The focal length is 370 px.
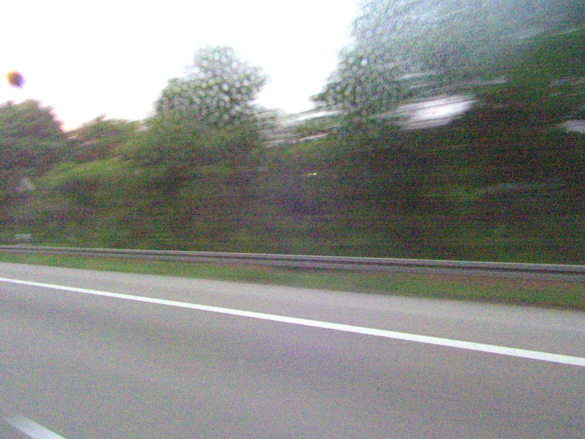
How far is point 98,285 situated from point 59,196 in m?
18.4

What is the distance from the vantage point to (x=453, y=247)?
11.6 m

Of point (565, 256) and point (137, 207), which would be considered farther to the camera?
point (137, 207)

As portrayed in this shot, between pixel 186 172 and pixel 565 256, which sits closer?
pixel 565 256

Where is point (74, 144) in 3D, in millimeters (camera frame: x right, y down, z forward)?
(-19129, -6302, 32917)

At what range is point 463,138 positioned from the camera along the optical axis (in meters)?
11.8

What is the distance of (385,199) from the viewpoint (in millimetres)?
13765

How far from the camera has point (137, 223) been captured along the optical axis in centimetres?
2041

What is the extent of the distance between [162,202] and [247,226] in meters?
5.39

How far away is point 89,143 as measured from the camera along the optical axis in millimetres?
31390

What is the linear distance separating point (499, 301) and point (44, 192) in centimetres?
2988

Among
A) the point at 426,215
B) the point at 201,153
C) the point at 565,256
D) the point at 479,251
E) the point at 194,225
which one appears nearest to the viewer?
the point at 565,256

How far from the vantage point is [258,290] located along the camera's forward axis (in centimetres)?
927

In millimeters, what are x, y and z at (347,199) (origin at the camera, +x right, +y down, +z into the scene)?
(2102, -735, 14162)

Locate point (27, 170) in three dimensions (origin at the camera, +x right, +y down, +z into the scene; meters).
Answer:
(-20.11, -3.57, 28.51)

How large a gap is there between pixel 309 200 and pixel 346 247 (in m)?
2.68

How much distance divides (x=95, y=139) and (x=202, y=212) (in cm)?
2001

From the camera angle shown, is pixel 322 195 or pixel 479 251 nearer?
pixel 479 251

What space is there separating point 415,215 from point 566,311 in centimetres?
817

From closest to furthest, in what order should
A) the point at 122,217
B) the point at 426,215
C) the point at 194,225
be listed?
the point at 426,215, the point at 194,225, the point at 122,217

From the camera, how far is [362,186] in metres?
13.6

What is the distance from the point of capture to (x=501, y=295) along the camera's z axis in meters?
9.22

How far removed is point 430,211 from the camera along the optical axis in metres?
14.8
